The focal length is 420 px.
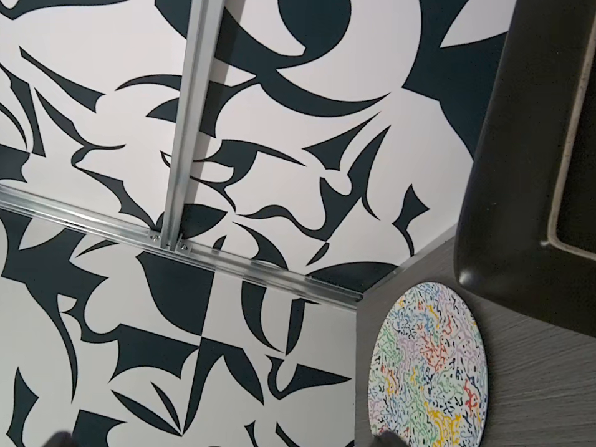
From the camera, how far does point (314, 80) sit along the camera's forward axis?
0.495 meters

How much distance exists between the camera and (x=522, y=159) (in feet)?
0.779

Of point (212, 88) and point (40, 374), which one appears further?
point (40, 374)

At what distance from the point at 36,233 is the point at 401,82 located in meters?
0.695

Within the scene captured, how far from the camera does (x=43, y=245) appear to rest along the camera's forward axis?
74.0cm

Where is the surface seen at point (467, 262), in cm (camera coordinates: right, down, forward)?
(8.7, 1.9, 24.4)

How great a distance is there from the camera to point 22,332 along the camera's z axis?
66.6 cm

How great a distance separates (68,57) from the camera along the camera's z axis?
0.477 metres

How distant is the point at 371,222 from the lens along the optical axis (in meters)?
0.710

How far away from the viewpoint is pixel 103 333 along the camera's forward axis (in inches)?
28.25

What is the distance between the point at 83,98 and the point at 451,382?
0.587 m

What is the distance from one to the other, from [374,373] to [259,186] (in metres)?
0.340

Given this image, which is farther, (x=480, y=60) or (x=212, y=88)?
(x=212, y=88)

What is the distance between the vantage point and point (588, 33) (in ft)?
0.766

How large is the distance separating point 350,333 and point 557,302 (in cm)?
69.7

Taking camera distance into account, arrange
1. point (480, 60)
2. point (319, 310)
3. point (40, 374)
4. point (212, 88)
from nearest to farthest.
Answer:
point (480, 60)
point (212, 88)
point (40, 374)
point (319, 310)

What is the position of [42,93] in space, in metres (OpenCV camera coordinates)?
(-0.358, -0.171, 0.528)

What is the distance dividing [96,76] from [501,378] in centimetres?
57.7

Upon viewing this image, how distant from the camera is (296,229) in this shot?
75.7 cm

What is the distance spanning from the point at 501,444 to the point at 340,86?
393mm

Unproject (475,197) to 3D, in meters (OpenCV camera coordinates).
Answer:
(0.092, -0.013, 0.246)

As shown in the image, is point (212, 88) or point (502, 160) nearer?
point (502, 160)

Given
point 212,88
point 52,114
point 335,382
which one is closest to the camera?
point 212,88
